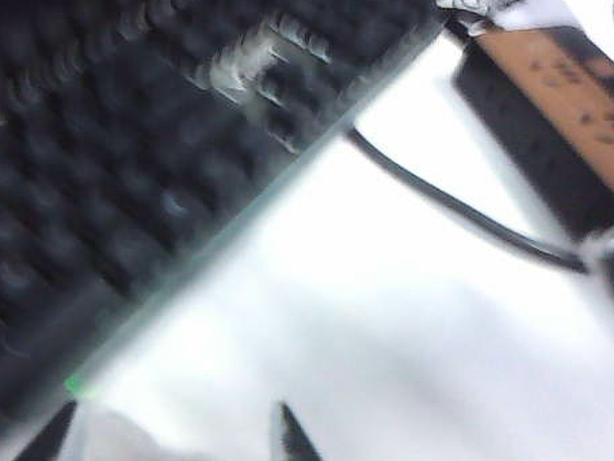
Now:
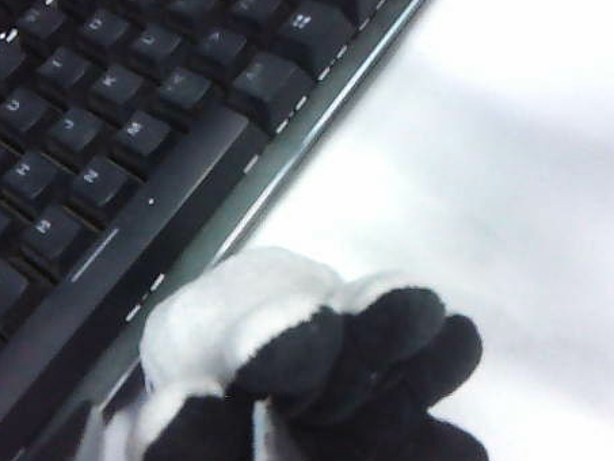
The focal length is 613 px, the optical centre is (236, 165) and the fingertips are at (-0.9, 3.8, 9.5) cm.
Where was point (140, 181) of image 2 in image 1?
[0, 320]
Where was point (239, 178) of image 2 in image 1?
[88, 328]
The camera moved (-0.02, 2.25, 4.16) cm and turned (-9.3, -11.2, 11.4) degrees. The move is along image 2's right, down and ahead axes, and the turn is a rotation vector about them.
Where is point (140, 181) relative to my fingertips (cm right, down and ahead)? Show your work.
In image 1: (0, 320)
Lens distortion: small
With the camera's turn undone = (0, 320) rotated by (9.3, 11.2, -11.4) degrees = (156, 241)
Shift in y = 241 − 181 = 60 px
Pixels from centre = 241 − 165 = 76 px
Depth = (focal length × move down − pixels from centre × move ahead) ÷ shift = (613 × 2.25 − 76 × 4.16) ÷ 60 = (1379.25 − 316.16) ÷ 60 = 1063.09 ÷ 60 = 17.7 cm
Right of the camera = (x − centre x) × depth ÷ focal length = (140 − 236) × 17.7 ÷ 613 = -2.8 cm
Down from the camera = (y − centre y) × depth ÷ focal length = (181 − 165) × 17.7 ÷ 613 = 0.5 cm
Offset = (right, down, depth) − fingertips = (-2.8, 0.5, 17.7) − (-0.9, 3.8, 9.5) = (-1.9, -3.3, 8.2) cm
If I closed now, would that point be between the fingertips? no
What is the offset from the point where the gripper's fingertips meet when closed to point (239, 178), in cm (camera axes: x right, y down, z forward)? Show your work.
In image 1: (88, 328)
Lens distortion: small
With the camera's turn undone = (88, 328) rotated by (9.3, 11.2, -11.4) degrees = (236, 236)
Shift in y = 236 − 178 = 58 px
Pixels from centre = 236 − 165 = 71 px
Depth = (focal length × move down − pixels from centre × move ahead) ÷ shift = (613 × 2.25 − 71 × 4.16) ÷ 58 = (1379.25 − 295.36) ÷ 58 = 1083.89 ÷ 58 = 18.7 cm
Right of the camera = (x − centre x) × depth ÷ focal length = (239 − 236) × 18.7 ÷ 613 = 0.1 cm
Down from the camera = (y − centre y) × depth ÷ focal length = (178 − 165) × 18.7 ÷ 613 = 0.4 cm
Offset = (right, down, depth) − fingertips = (0.1, 0.4, 18.7) − (-0.9, 3.8, 9.5) = (1.0, -3.4, 9.2) cm
If I closed now, would that point be between the fingertips? no
